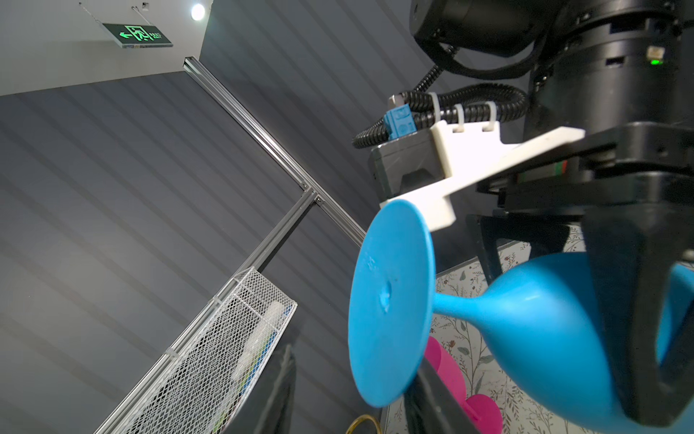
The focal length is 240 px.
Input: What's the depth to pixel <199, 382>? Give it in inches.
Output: 14
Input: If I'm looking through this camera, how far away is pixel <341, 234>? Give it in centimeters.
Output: 82
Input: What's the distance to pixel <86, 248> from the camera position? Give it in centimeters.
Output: 39
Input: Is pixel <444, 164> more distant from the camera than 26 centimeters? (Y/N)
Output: N
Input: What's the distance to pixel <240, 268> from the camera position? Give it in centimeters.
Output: 53
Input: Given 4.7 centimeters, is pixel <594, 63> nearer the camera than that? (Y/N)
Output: N
